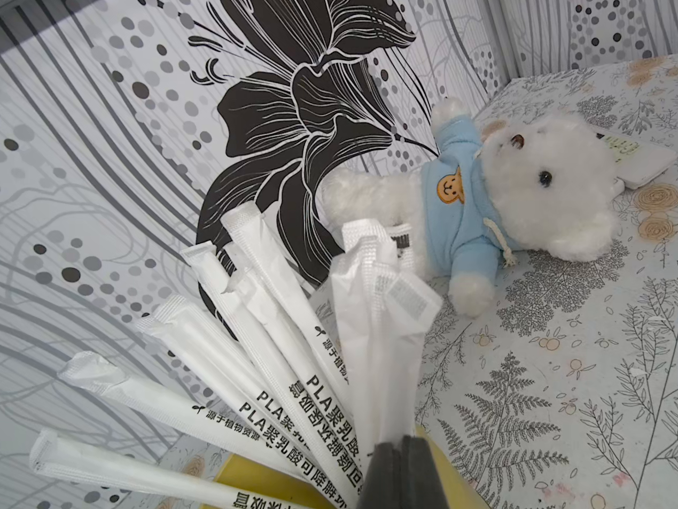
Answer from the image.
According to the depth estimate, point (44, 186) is 42 cm from the camera.
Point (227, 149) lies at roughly 49 cm from the camera.
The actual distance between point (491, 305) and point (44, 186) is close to 47 cm.
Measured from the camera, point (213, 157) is 48 cm away.
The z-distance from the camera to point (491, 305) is 34 cm.
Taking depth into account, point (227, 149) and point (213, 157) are 2 cm apart.
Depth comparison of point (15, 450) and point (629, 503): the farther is point (15, 450).
